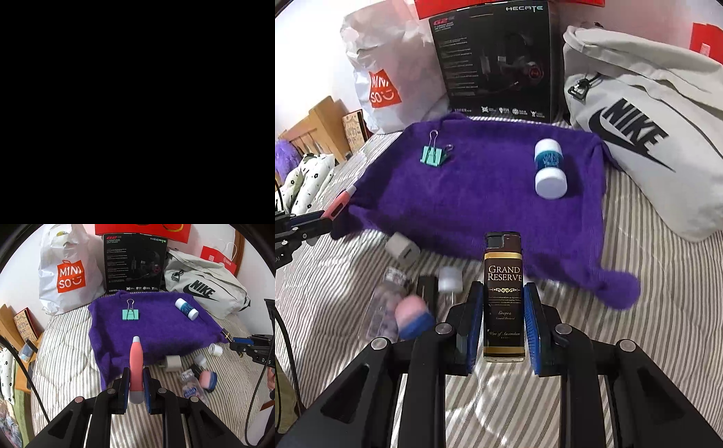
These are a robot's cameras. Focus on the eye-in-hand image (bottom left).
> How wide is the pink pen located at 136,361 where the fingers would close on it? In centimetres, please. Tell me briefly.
Maybe 1.5 centimetres.
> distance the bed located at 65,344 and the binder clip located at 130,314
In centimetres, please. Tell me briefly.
Estimated: 18.9 centimetres.
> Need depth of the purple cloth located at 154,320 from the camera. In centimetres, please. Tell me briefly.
27.8 centimetres, roughly.
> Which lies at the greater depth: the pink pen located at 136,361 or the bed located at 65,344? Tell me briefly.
The bed sits farther back.
